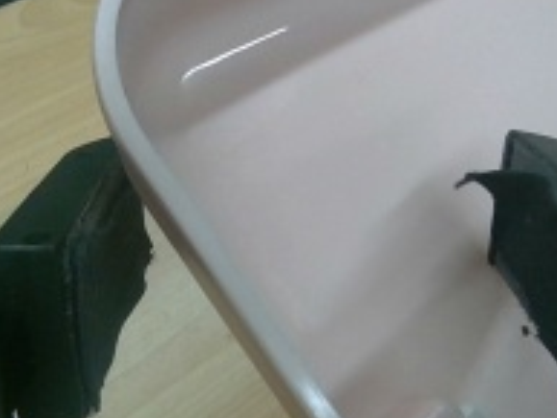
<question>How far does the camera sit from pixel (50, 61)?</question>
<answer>27.4 centimeters</answer>
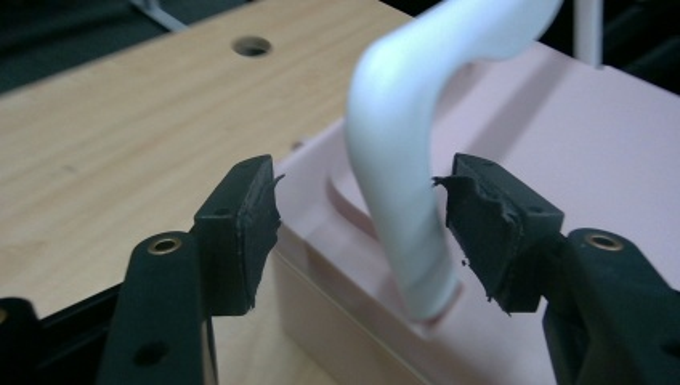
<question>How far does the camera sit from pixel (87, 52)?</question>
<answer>140.8 centimeters</answer>
